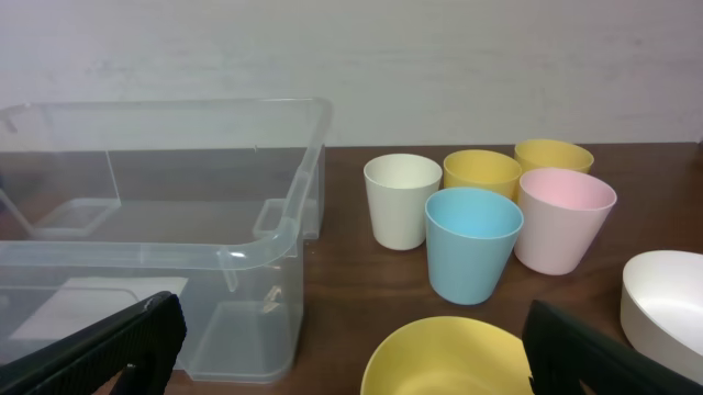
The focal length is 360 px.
Operator: distance camera the yellow bowl at (446, 357)
Robot: ~0.249 m.
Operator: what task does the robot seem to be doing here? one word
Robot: Tidying
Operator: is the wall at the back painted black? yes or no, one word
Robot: No
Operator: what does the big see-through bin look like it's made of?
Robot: Clear plastic
Operator: Is the white bowl at (665, 307) beyond where the jaws end up after a 0.22 m advance along their pointing direction? True or false?
Robot: False.
